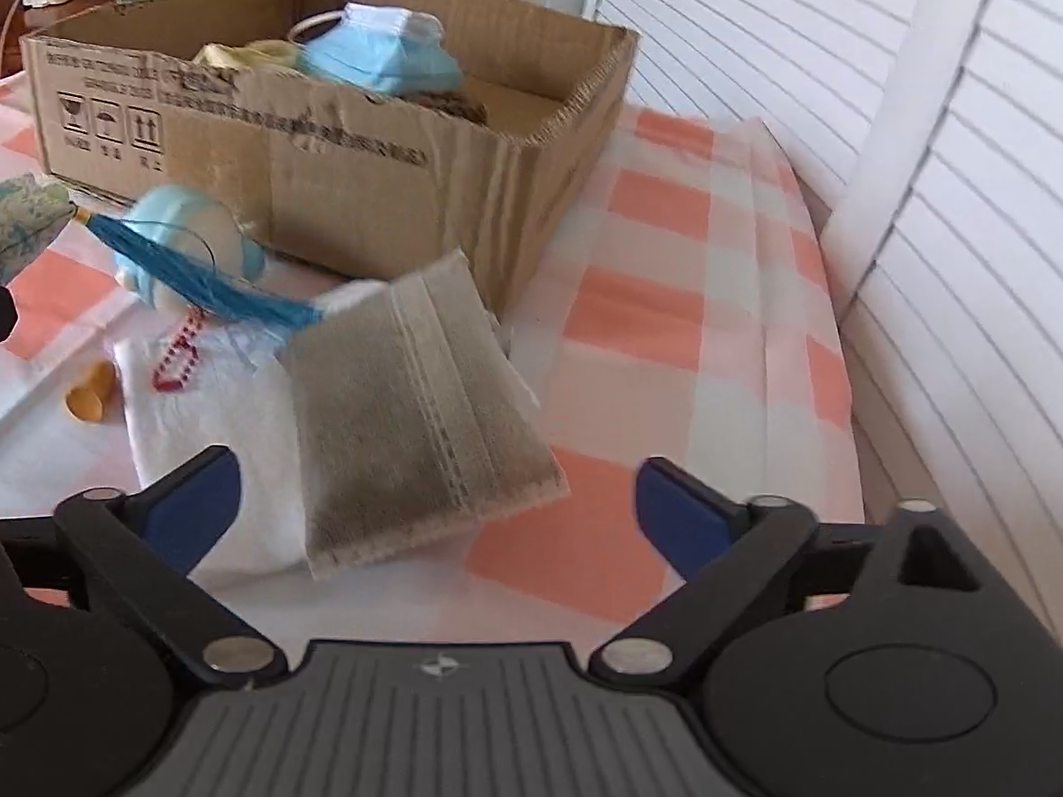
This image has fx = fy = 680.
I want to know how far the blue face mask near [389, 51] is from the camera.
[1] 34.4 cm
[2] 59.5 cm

[1]

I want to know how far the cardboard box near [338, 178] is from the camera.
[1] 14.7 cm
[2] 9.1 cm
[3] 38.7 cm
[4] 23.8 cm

[4]

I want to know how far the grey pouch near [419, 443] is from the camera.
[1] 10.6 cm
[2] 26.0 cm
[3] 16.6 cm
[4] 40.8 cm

[3]

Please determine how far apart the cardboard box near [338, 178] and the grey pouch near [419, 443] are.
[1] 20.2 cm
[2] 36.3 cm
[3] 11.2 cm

[3]

